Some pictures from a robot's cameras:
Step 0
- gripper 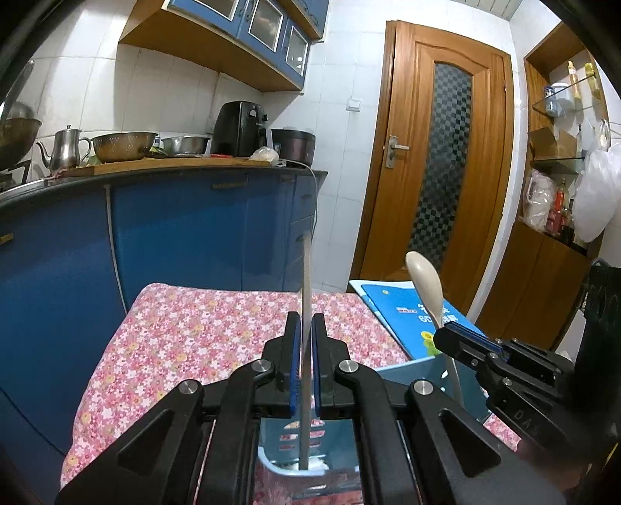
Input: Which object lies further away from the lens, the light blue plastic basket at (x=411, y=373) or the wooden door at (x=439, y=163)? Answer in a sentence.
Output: Depth comparison of the light blue plastic basket at (x=411, y=373) and the wooden door at (x=439, y=163): the farther is the wooden door.
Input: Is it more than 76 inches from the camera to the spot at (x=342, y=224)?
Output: No.
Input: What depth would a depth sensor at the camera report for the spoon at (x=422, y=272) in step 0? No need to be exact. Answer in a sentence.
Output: The camera is separated from the spoon at (x=422, y=272) in step 0 by 6 inches.
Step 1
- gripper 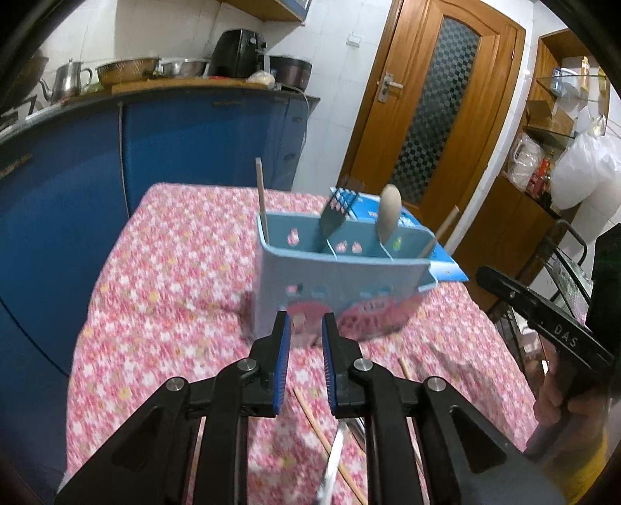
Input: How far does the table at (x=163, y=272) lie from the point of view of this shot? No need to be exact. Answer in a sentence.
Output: From the lens, the table at (x=163, y=272) is about 10 inches away.
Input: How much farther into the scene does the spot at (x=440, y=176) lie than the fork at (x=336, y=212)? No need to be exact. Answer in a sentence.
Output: From the camera, the spot at (x=440, y=176) is more distant than the fork at (x=336, y=212) by 41 inches.
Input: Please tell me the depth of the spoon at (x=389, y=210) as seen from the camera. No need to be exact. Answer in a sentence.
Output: Relative to the camera, the spoon at (x=389, y=210) sits at a depth of 9 inches.
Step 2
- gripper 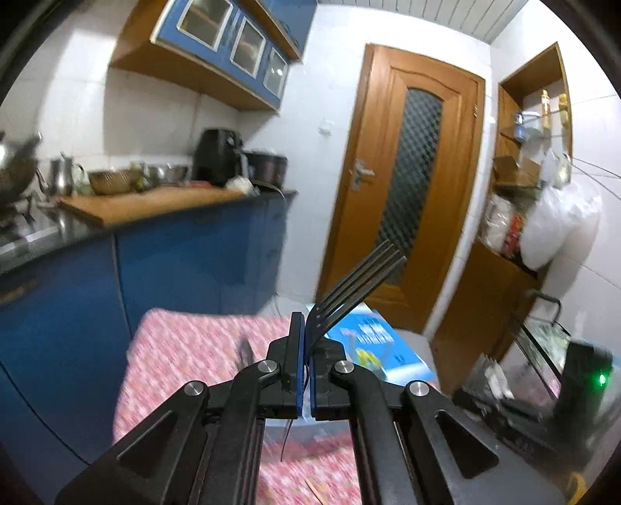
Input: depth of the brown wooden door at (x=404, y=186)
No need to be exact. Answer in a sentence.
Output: The camera sees the brown wooden door at (x=404, y=186) at a depth of 52 inches.
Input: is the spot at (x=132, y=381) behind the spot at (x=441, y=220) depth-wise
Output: No.
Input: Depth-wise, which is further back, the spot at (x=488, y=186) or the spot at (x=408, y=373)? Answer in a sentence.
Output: Ranking the spot at (x=488, y=186) and the spot at (x=408, y=373) by depth, the farther comes out as the spot at (x=488, y=186).
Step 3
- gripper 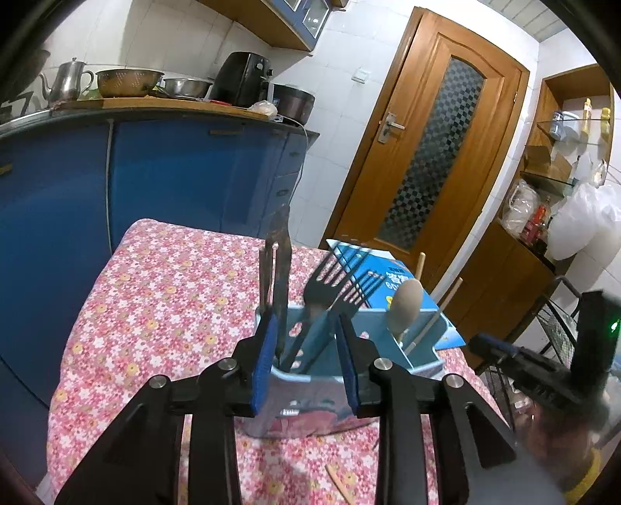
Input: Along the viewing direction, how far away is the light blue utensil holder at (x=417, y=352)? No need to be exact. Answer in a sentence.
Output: The camera depth at the light blue utensil holder at (x=417, y=352) is 9 inches.
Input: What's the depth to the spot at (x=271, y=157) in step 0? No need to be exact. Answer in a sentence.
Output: The spot at (x=271, y=157) in step 0 appears at a camera distance of 31 inches.
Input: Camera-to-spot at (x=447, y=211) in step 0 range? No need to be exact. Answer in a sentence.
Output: The distance from the camera to the spot at (x=447, y=211) in step 0 comes out to 47 inches.
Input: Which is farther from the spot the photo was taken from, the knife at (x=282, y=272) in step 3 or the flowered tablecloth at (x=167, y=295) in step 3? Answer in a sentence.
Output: Depth comparison of the knife at (x=282, y=272) in step 3 and the flowered tablecloth at (x=167, y=295) in step 3: the farther is the flowered tablecloth.
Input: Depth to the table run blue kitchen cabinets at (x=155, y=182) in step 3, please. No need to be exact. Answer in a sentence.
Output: The distance from the camera to the table run blue kitchen cabinets at (x=155, y=182) in step 3 is 18 inches.
